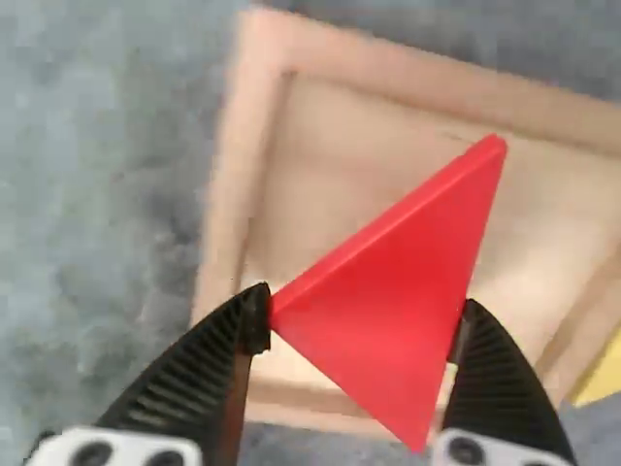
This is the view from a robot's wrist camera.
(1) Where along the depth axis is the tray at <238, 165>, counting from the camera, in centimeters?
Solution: 11.0
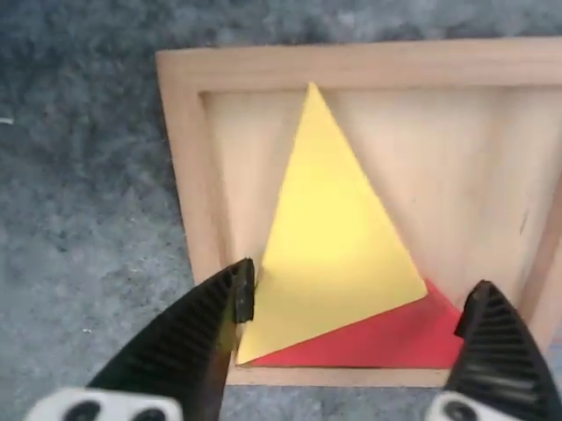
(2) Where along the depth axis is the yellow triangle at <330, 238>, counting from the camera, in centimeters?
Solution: 11.7
